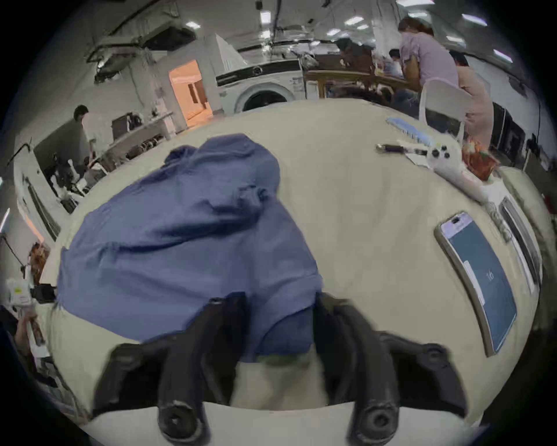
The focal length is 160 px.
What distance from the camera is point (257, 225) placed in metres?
0.132

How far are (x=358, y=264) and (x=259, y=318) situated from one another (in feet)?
0.257

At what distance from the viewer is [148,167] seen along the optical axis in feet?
1.347

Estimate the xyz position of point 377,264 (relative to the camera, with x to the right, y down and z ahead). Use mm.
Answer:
(74, 31, 107)

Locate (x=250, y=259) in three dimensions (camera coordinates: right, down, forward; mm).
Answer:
(-20, 26, 116)

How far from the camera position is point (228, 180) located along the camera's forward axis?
0.190 metres

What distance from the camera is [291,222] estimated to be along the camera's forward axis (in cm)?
12.8

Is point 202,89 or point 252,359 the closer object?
point 252,359

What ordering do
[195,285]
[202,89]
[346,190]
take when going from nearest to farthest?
[195,285]
[346,190]
[202,89]

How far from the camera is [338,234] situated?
0.131 meters

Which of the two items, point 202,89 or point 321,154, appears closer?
point 321,154

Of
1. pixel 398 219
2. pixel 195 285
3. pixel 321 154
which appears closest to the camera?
pixel 195 285

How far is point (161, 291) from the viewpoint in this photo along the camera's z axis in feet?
0.345

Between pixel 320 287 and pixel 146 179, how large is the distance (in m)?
0.366

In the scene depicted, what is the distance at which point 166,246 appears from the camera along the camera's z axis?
0.134 metres

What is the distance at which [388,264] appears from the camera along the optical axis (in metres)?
0.105

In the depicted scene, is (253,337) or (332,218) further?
(332,218)

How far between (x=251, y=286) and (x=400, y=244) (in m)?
0.123

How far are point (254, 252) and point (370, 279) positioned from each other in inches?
3.39

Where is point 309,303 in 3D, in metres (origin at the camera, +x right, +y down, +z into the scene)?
(0.018, 0.045, 0.085)

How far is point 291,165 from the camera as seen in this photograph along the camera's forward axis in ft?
0.706

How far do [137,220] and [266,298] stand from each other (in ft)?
0.672

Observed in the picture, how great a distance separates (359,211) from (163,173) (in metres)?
0.321
